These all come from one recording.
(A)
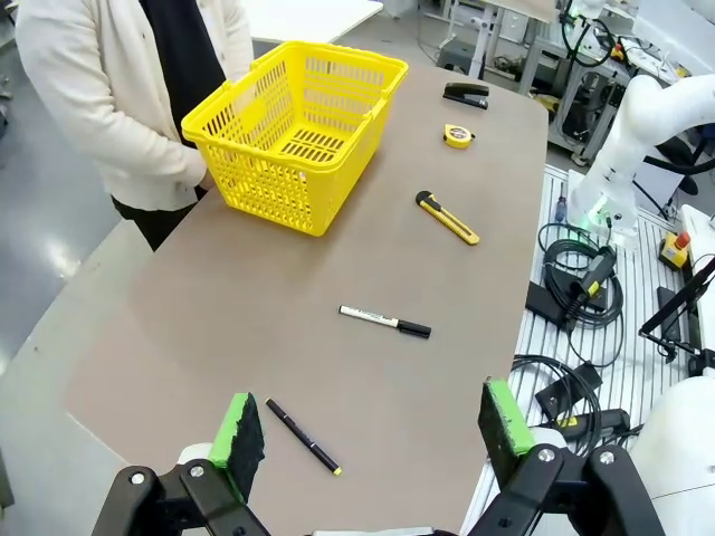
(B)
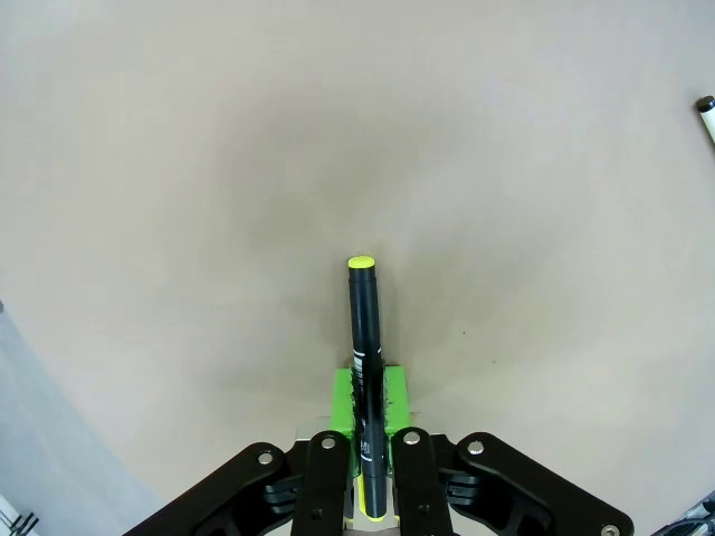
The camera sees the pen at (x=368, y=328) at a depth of 14 centimeters.
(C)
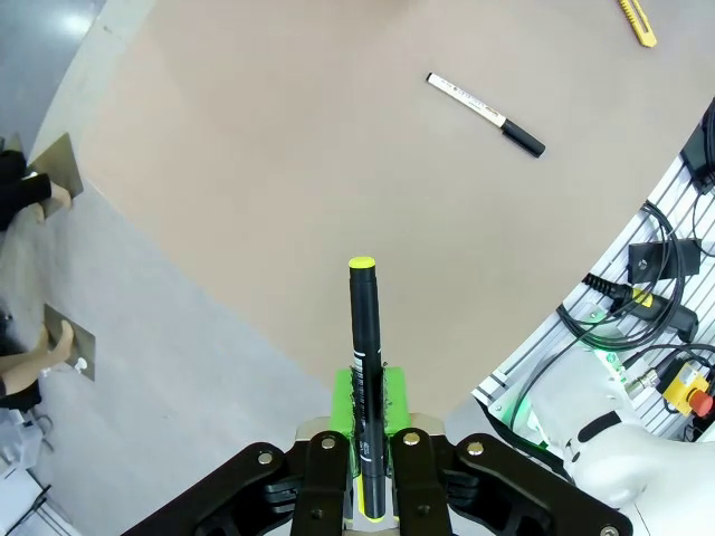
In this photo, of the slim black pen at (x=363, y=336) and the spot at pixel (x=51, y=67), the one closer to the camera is the slim black pen at (x=363, y=336).
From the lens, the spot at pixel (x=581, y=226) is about 39 centimeters away.
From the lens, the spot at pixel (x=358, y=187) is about 41 centimeters away.
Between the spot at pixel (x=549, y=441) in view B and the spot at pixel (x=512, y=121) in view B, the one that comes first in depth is the spot at pixel (x=512, y=121) in view B.
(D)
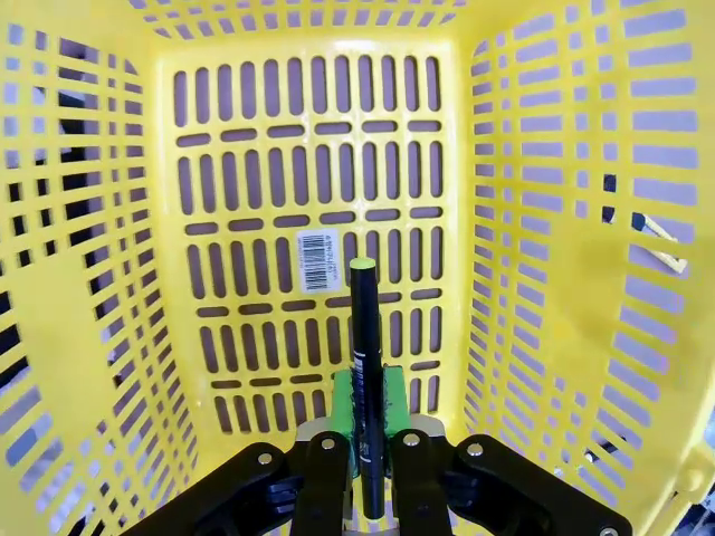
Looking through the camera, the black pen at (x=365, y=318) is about 13 centimeters away.
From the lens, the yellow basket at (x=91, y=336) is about 15 centimeters away.
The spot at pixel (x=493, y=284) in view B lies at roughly 14 centimeters from the camera.
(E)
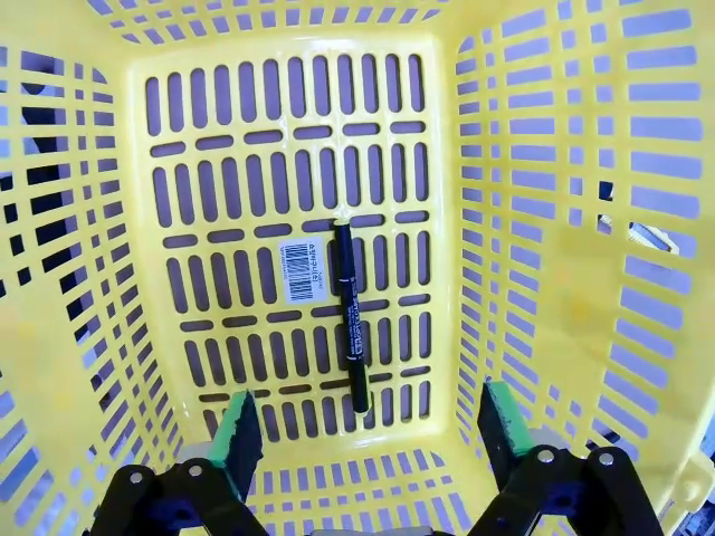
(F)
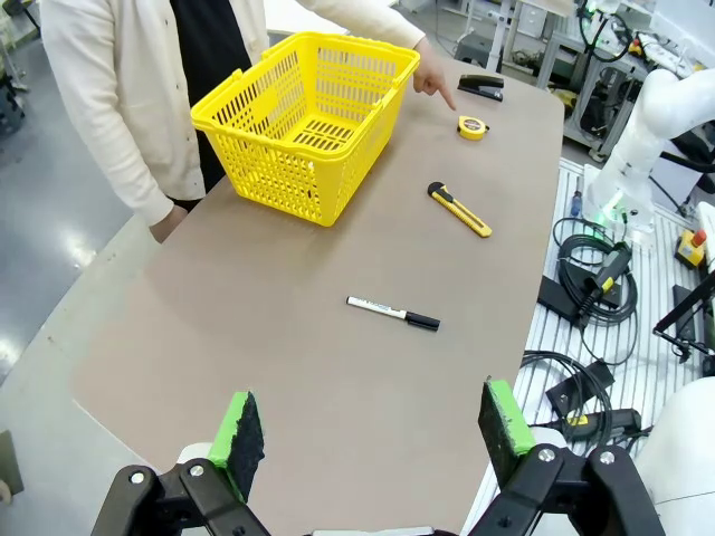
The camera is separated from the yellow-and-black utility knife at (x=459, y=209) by 68 centimeters.
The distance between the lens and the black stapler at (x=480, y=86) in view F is 93 centimeters.
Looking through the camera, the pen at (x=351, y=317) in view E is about 24 centimeters away.
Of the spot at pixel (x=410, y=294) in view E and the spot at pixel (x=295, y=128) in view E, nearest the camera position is the spot at pixel (x=295, y=128) in view E.
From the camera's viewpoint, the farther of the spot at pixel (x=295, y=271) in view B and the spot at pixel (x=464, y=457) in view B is the spot at pixel (x=295, y=271) in view B.
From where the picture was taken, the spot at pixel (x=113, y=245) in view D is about 17 centimeters away.
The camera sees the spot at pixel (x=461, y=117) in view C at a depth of 38 centimeters.
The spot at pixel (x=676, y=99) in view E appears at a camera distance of 9 centimeters.
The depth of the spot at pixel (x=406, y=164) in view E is 23 centimeters.
